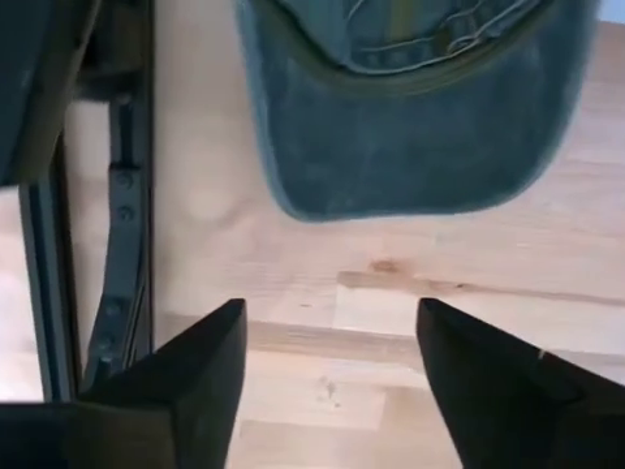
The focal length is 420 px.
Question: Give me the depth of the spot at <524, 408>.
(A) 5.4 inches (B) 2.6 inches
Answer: B

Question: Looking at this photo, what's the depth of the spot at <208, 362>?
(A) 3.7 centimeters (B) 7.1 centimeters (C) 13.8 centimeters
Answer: B

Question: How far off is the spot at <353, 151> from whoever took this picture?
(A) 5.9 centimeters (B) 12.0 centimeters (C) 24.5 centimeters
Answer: C

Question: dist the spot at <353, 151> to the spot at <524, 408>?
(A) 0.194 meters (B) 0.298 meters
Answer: A

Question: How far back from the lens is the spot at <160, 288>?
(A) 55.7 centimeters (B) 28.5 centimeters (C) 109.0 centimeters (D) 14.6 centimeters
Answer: B

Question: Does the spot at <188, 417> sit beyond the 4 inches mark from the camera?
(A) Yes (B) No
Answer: B

